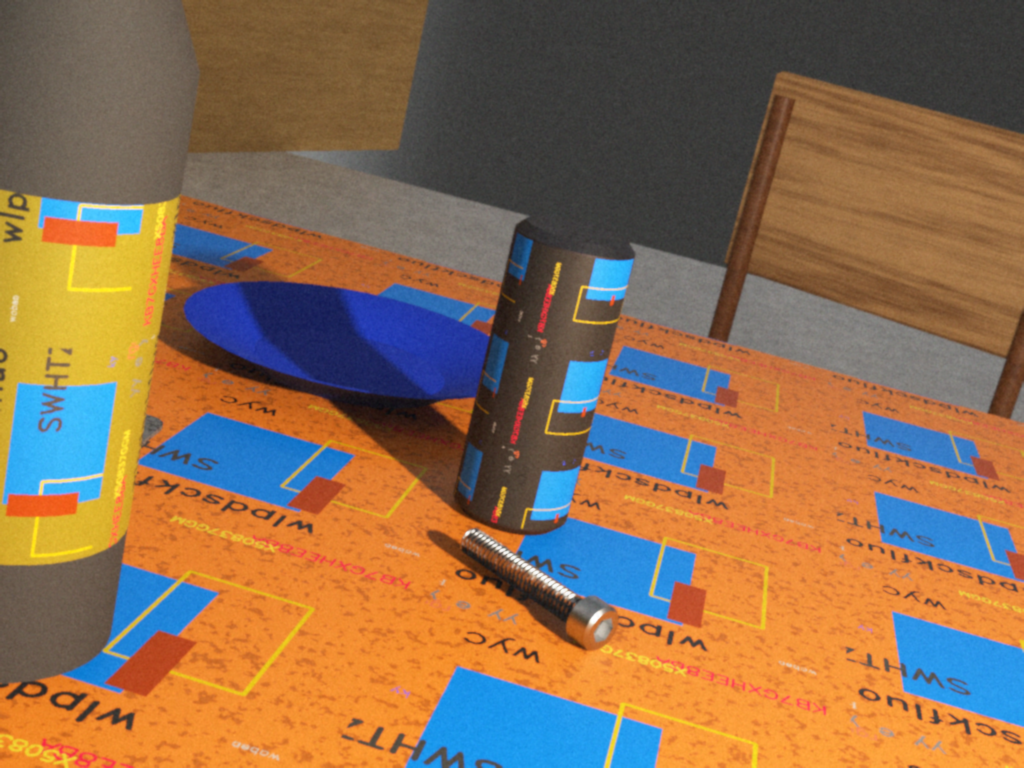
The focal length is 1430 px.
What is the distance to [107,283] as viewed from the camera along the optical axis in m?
0.400

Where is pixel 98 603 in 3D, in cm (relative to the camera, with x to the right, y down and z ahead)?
(-12.9, 6.8, 44.5)

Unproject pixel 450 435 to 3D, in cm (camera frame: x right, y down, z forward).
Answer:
(-3.1, 2.6, 73.0)

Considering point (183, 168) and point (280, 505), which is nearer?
point (183, 168)

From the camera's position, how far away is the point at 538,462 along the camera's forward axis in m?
0.614

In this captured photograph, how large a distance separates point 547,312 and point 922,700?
0.216 meters

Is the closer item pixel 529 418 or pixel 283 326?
pixel 529 418

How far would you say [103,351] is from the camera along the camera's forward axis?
1.337 ft

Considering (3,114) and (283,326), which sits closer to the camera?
(3,114)

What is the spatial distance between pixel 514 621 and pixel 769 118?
4.638 feet

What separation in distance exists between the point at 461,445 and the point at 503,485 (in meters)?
0.105

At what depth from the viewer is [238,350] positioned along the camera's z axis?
0.743 meters

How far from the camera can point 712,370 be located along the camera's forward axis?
0.969 meters

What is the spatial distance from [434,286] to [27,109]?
64.4cm

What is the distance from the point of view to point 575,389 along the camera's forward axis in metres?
0.608

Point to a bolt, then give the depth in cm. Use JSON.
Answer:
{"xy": [547, 593], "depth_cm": 55.2}

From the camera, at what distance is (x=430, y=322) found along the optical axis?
0.861 meters

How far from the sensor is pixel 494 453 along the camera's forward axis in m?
0.617

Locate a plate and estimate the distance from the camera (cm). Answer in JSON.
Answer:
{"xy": [343, 342], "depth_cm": 82.5}
